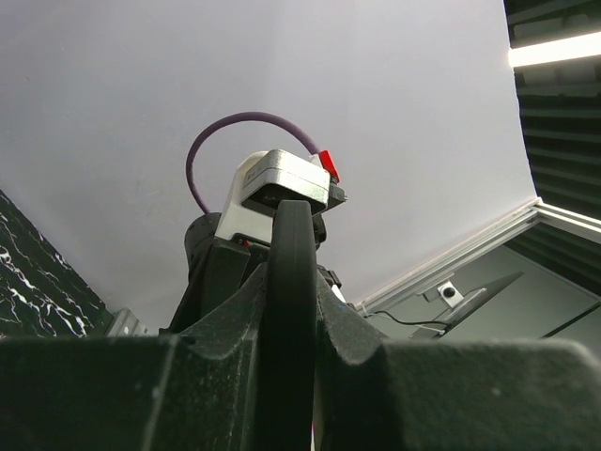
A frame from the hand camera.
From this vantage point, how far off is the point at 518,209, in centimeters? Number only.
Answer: 84.9
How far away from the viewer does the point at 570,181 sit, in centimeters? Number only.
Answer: 256.3
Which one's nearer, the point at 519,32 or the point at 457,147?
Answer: point at 457,147
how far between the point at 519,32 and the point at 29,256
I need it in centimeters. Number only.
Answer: 277.3
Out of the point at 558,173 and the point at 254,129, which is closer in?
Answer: point at 254,129
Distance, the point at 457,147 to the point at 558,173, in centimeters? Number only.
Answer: 244.9
